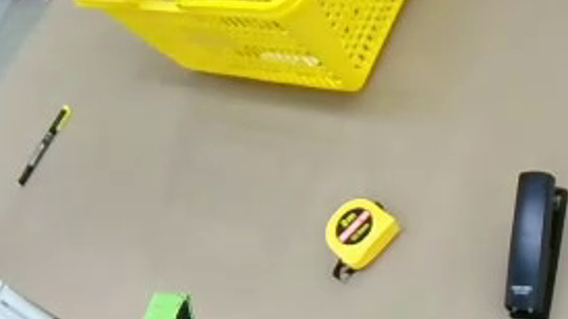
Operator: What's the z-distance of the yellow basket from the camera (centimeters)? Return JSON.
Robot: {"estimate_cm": 64.8}
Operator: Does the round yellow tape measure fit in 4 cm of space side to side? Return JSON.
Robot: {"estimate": false}
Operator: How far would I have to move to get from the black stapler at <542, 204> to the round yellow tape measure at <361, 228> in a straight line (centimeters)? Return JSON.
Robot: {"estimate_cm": 17.7}
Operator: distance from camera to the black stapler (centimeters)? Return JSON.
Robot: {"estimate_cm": 58.6}
